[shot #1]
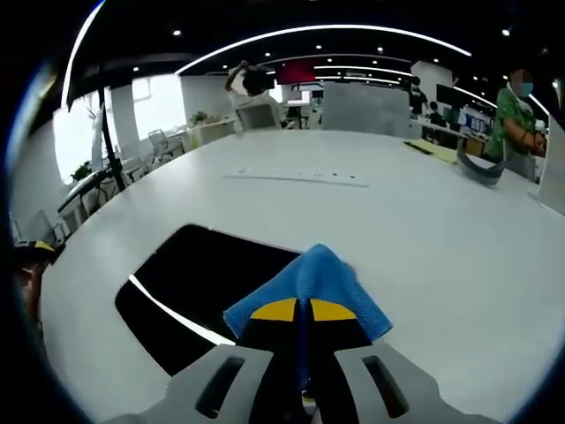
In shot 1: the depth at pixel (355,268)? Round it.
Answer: The camera is separated from pixel (355,268) by 6 inches.
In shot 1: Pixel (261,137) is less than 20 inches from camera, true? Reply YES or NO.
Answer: NO.
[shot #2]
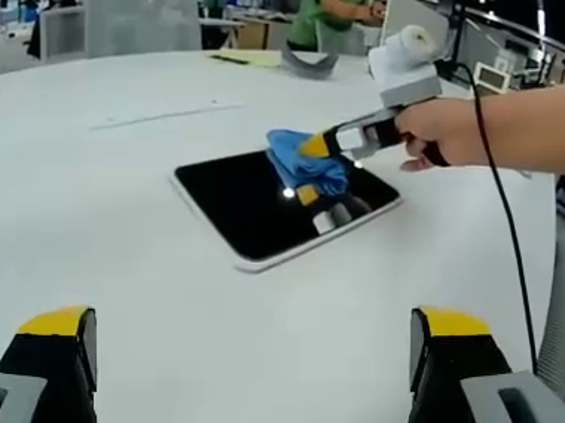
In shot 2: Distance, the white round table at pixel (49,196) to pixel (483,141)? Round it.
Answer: Measured point to point, the white round table at pixel (49,196) and pixel (483,141) are 16 inches apart.
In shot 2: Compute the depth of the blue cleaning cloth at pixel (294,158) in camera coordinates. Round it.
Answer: Relative to the camera, the blue cleaning cloth at pixel (294,158) sits at a depth of 15 inches.
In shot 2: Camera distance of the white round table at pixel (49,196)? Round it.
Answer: From where the picture was taken, the white round table at pixel (49,196) is about 10 inches away.
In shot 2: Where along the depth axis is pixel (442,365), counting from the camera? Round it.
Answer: The depth of pixel (442,365) is 3 inches.
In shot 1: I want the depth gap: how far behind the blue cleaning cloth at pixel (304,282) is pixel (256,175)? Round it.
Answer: The distance from the camera to pixel (256,175) exceeds that to the blue cleaning cloth at pixel (304,282) by 10 inches.
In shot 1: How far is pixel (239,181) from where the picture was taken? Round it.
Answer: From the lens, pixel (239,181) is about 14 inches away.
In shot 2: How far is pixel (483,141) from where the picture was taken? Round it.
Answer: The range from the camera to pixel (483,141) is 9 inches.
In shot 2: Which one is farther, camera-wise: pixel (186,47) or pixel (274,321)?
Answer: Given pixel (186,47) and pixel (274,321), the farther one from the lens is pixel (186,47).
